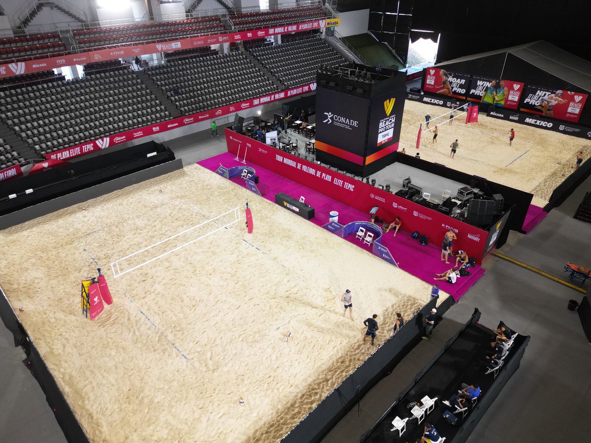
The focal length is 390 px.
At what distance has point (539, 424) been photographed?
905 centimetres

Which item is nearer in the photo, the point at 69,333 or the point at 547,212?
the point at 69,333

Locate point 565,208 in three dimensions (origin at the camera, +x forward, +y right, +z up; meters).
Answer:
(17.45, 12.17, 0.57)

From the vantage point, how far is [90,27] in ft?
82.4

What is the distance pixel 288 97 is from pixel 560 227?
68.9 ft

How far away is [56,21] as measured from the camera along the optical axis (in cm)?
2436

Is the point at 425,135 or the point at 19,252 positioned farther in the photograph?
the point at 425,135

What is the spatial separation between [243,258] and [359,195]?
19.8ft

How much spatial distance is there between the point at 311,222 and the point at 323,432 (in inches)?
370

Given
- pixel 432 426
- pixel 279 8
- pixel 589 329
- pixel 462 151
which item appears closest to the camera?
pixel 432 426

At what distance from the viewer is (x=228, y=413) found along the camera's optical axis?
9484 mm

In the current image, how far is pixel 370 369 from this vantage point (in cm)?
957

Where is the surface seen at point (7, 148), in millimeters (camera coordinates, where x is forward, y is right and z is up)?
(20094, -14979, 3774)

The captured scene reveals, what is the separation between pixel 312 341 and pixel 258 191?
9.40 meters

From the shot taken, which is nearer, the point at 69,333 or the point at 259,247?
the point at 69,333

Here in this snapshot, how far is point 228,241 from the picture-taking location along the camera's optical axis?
51.4 ft

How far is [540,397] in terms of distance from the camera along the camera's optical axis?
9.63 metres

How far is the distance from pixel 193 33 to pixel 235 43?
6.03 metres

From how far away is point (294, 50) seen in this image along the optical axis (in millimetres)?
34875

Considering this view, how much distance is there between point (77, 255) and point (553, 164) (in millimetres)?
23870

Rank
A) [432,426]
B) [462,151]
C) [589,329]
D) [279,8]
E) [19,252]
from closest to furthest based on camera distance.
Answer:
[432,426]
[589,329]
[19,252]
[462,151]
[279,8]

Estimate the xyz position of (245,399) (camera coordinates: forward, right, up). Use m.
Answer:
(9.79, -1.28, -4.51)

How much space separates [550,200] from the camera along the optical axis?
17.0 meters
